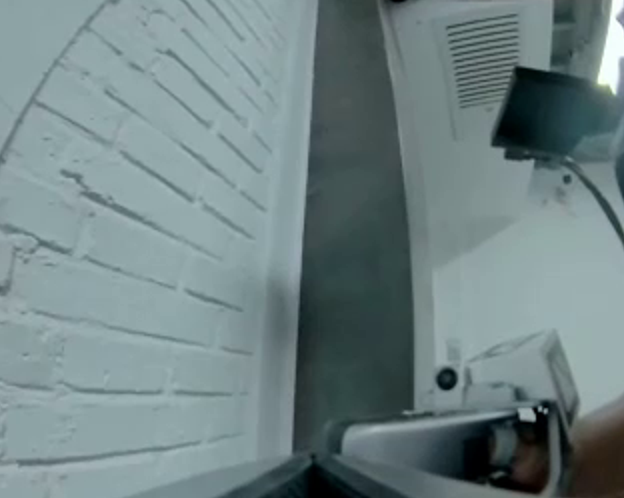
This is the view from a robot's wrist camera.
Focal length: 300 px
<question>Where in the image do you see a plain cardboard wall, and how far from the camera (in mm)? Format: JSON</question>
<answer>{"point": null, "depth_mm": null}</answer>
<question>Where in the image can you see a brick wall? Format: JSON</question>
<answer>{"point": [111, 283]}</answer>
